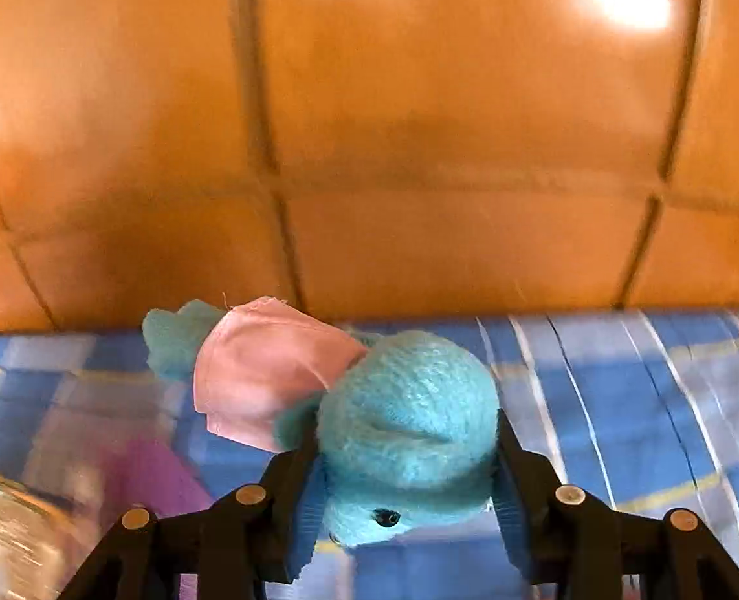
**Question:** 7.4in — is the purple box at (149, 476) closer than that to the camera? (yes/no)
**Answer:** no

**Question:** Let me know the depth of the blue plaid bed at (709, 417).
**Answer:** approximately 11.4in

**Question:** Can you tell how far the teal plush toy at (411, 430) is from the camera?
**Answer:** approximately 3.8in

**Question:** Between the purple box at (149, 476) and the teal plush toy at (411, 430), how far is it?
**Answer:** approximately 12.3in

